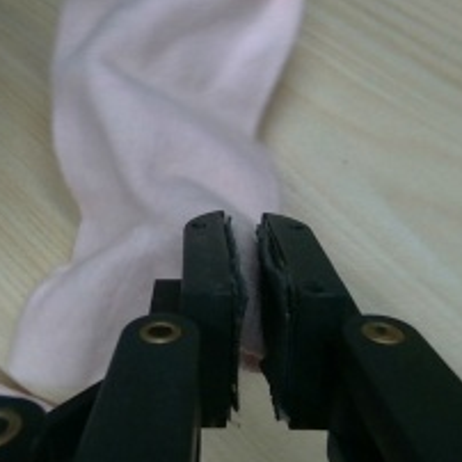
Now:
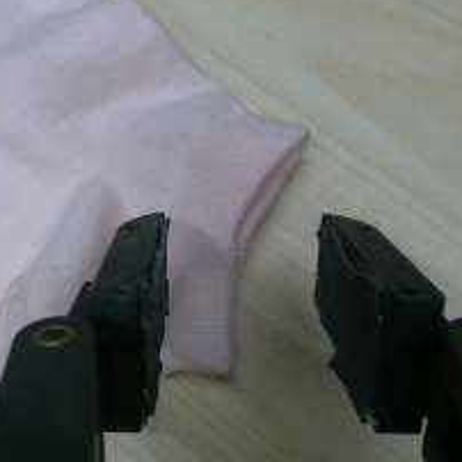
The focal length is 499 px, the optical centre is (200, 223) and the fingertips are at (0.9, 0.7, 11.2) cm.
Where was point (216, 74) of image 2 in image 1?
[298, 189]
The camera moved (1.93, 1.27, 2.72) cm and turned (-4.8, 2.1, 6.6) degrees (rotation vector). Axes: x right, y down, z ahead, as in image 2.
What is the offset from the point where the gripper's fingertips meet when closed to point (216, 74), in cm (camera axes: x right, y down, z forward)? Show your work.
Same point in image 1: (298, 189)
Lens distortion: small
Without the rotation = (298, 189) rotated by (4.8, -2.1, -6.6) degrees = (273, 137)
Disparity in y = 137 - 74 = 63 px
Pixels from centre = 137 - 223 = -86 px
Depth = (focal length * move down - pixels from centre * move ahead) / disparity = (499 * 1.27 - (-86) * 2.72) / 63 = (633.73 - (-233.92)) / 63 = 867.65 / 63 = 13.8 cm
Right of the camera = (x - centre x) * depth / focal length = (216 - 200) * 13.8 / 499 = 0.4 cm
Down from the camera = (y - centre y) * depth / focal length = (74 - 223) * 13.8 / 499 = -4.1 cm
From the fingertips = (right, down, depth) - fingertips = (0.4, -4.1, 13.8) - (0.9, 0.7, 11.2) = (-0.5, -4.8, 2.6) cm
Is that point where the fingertips would close? no
